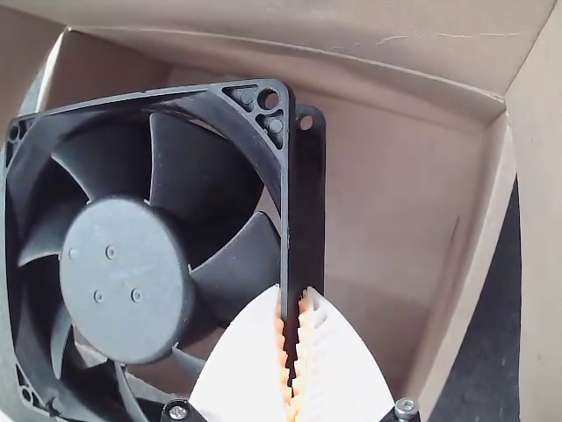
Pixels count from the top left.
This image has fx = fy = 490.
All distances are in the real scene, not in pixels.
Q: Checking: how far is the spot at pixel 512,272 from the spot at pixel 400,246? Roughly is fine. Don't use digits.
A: two inches
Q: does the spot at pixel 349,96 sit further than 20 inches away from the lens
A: no
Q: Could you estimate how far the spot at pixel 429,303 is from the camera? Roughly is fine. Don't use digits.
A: nine inches
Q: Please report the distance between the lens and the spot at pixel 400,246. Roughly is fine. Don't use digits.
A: nine inches
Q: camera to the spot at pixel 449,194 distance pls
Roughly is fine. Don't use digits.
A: eight inches
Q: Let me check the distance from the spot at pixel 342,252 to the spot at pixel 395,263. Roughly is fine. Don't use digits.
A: one inch
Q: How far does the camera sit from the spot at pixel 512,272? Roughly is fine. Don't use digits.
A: eight inches
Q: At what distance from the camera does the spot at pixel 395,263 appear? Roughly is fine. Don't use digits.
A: nine inches
